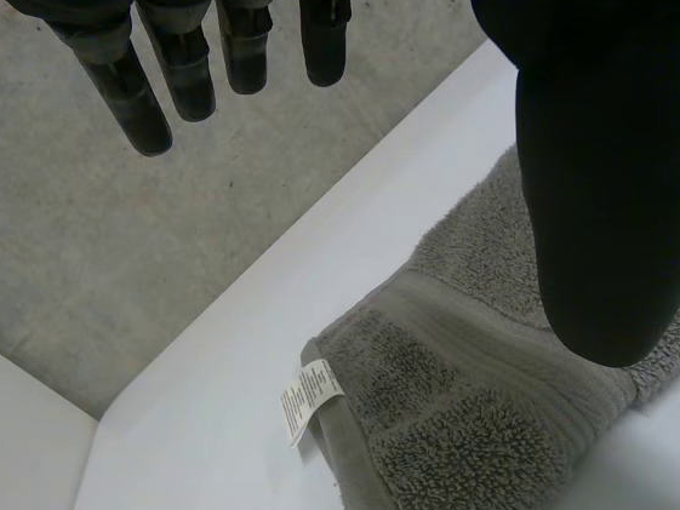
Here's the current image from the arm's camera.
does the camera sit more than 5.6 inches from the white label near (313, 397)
yes

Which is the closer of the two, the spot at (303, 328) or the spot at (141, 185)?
spot at (303, 328)

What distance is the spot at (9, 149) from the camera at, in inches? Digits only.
22.3

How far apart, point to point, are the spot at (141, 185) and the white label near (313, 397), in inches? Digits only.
18.3

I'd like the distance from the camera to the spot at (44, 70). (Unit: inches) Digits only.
22.2

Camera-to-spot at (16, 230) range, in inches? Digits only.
23.0

